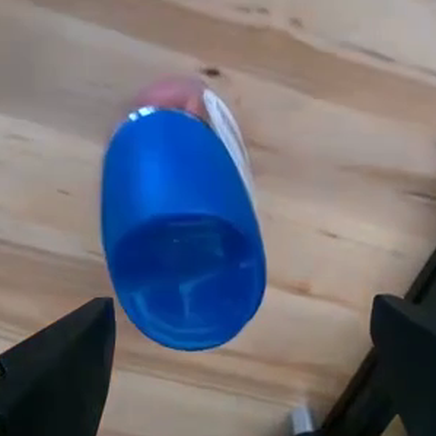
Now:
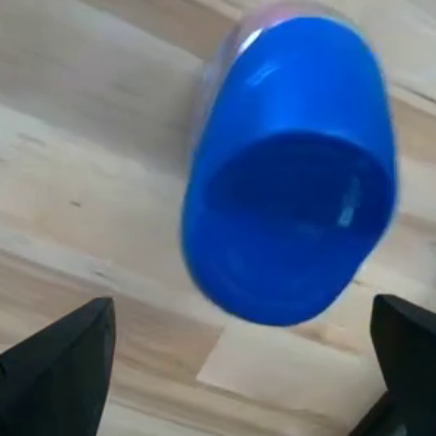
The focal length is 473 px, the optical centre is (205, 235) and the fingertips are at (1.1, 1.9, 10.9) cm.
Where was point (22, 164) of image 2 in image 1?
[14, 161]
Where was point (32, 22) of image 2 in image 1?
[4, 32]
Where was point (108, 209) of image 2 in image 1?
[93, 193]
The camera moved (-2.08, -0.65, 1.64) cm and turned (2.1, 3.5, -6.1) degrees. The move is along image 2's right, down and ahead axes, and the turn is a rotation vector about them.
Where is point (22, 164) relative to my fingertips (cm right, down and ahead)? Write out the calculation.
Match in image 1: (14, 161)
Lens distortion: small
Corrected for the turn = (14, 161) rotated by (-2.1, -3.5, 6.1) degrees = (-11, 155)
Shift in x = -11 - 22 = -33 px
Pixels from centre = -11 - 205 = -216 px
Depth = (focal length × move right - pixels from centre × move ahead) / shift = (473 × (-2.08) - (-216) × 1.64) / (-33) = (-983.84 - (-354.24)) / (-33) = -629.6 / (-33) = 19.1 cm
Right of the camera = (x - centre x) × depth / focal length = (22 - 205) × 19.1 / 473 = -7.4 cm
Down from the camera = (y - centre y) × depth / focal length = (164 - 235) × 19.1 / 473 = -2.9 cm
Offset = (right, down, depth) - fingertips = (-7.4, -2.9, 19.1) - (1.1, 1.9, 10.9) = (-8.5, -4.8, 8.2) cm
Is that point where the fingertips would close? no
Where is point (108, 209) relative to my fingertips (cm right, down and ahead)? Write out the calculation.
Match in image 1: (93, 193)
Lens distortion: small
Corrected for the turn = (93, 193) rotated by (-2.1, -3.5, 6.1) degrees = (67, 197)
Shift in x = 67 - 108 = -41 px
Pixels from centre = 67 - 205 = -138 px
Depth = (focal length × move right - pixels from centre × move ahead) / shift = (473 × (-2.08) - (-138) × 1.64) / (-41) = (-983.84 - (-226.32)) / (-41) = -757.52 / (-41) = 18.5 cm
Right of the camera = (x - centre x) × depth / focal length = (108 - 205) × 18.5 / 473 = -3.8 cm
Down from the camera = (y - centre y) × depth / focal length = (209 - 235) × 18.5 / 473 = -1.0 cm
Offset = (right, down, depth) - fingertips = (-3.8, -1.0, 18.5) - (1.1, 1.9, 10.9) = (-4.9, -2.9, 7.6) cm
Is that point where the fingertips would close? no
